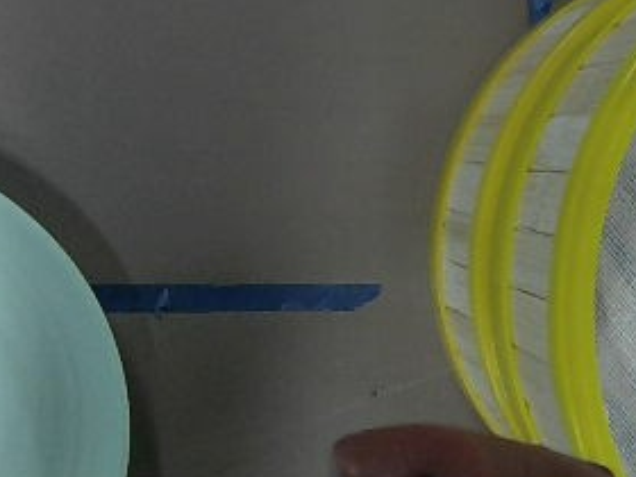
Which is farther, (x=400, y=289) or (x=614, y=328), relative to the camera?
(x=400, y=289)

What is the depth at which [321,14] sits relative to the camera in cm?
38.2

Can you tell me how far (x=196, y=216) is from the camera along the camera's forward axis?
0.382 meters

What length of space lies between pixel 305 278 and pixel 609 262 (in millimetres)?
122

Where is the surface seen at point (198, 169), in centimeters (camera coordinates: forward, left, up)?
(38.1, 4.2, 2.5)

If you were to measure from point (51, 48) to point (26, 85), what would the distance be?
0.015 metres

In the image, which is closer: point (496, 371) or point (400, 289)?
point (496, 371)

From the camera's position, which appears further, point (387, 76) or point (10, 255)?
point (387, 76)

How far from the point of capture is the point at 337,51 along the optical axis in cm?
38.4

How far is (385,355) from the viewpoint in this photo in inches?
15.60

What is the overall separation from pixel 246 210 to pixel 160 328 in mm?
52

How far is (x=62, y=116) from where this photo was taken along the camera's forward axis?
0.373 m

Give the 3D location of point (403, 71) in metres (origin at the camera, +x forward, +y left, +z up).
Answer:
(0.388, -0.032, 0.062)

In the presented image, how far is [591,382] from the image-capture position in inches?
11.10

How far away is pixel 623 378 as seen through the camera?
12.26 inches

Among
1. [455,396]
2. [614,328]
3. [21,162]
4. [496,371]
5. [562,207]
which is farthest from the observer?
[455,396]

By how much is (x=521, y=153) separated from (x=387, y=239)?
0.085m

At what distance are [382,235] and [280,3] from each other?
0.305ft

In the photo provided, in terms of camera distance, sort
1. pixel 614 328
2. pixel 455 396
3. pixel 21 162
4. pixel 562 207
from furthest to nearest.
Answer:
pixel 455 396 → pixel 21 162 → pixel 614 328 → pixel 562 207

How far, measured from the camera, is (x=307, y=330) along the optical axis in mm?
392

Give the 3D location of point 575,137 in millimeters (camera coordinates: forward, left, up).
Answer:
(288, -72, 28)

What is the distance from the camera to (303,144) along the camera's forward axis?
1.264ft

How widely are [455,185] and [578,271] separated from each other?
104 mm
